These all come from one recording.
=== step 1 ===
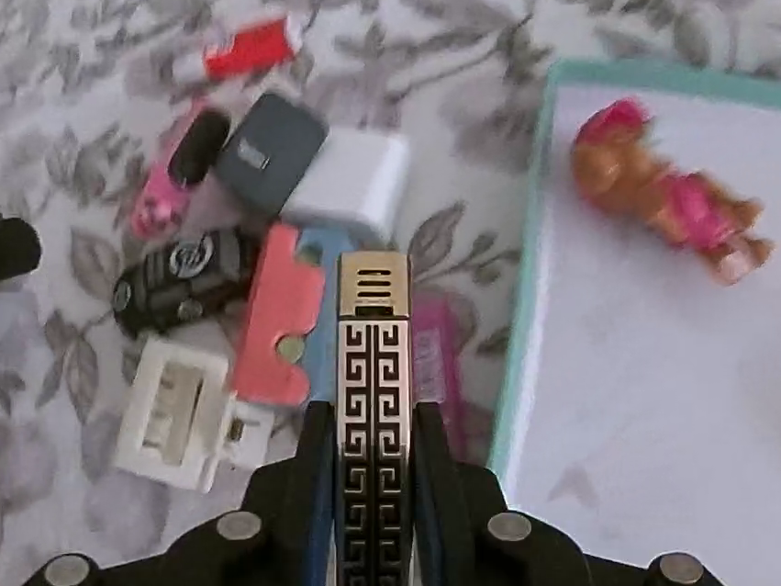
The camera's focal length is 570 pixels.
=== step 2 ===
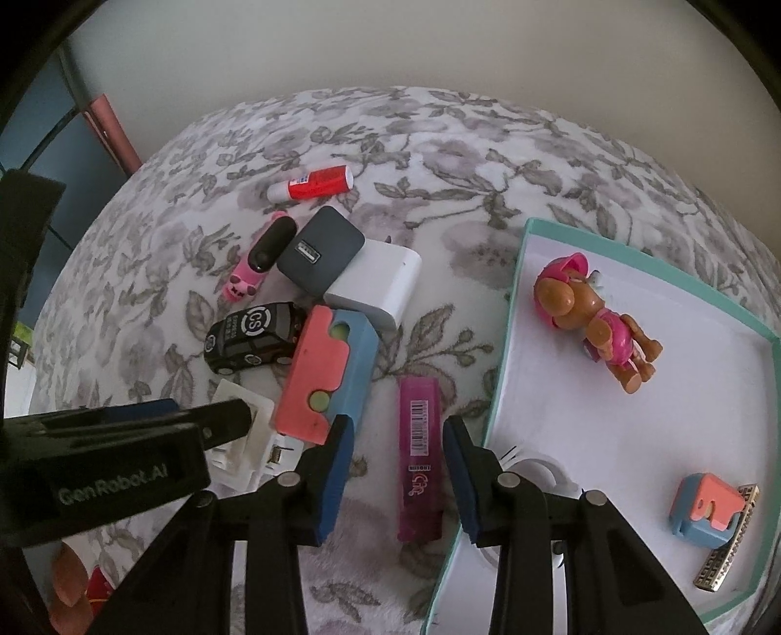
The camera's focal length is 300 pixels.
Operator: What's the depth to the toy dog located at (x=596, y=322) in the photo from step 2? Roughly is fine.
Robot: 11 cm
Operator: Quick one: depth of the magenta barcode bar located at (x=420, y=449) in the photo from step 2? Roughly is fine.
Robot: 13 cm
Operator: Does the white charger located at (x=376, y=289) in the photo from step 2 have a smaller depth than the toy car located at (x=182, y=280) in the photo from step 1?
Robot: Yes
